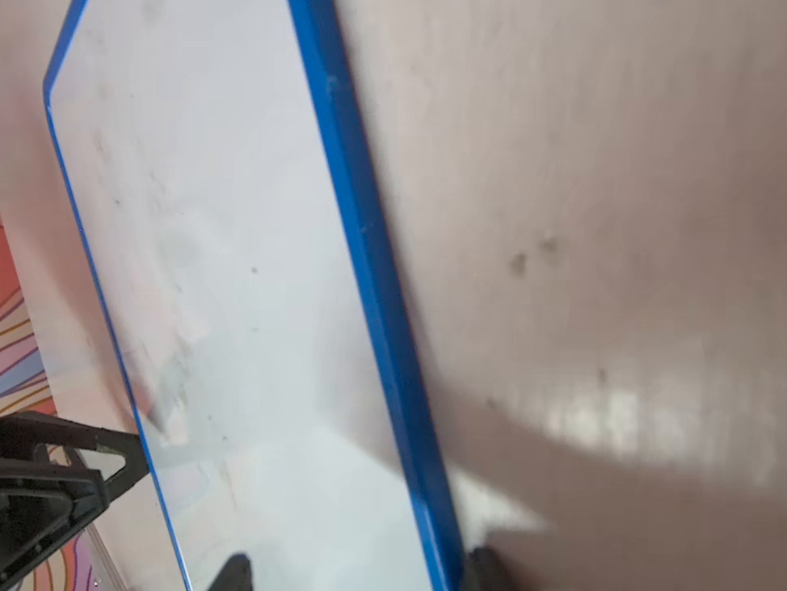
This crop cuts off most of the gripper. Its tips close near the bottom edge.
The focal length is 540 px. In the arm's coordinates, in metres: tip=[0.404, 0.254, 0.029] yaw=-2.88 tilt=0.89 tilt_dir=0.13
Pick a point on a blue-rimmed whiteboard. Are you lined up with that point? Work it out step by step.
Blue-rimmed whiteboard: at (198, 86)
Going straight down, the gripper lands at: (440, 529)
Gap right in the picture ~ -0.080 m
Gap up in the picture ~ 0.074 m
Picture right, in the arm's axes = (cos(yaw), sin(yaw)) = (cos(-2.88), sin(-2.88)) = (-0.966, -0.259)
Picture up, in the arm's axes = (-sin(yaw), cos(yaw)) = (0.259, -0.966)
Move = gap right * picture right + gap up * picture up = -0.080 * (-0.966, -0.259) + 0.074 * (0.259, -0.966) = (0.096, -0.051) m
New position = tip + move = (0.404, 0.254) + (0.096, -0.051) = (0.500, 0.203) m
Length of the move = sqrt(0.096**2 + (-0.051)**2) = 0.109 m
Lined up (within 0.02 m)? 0.109 >= 0.02, so no
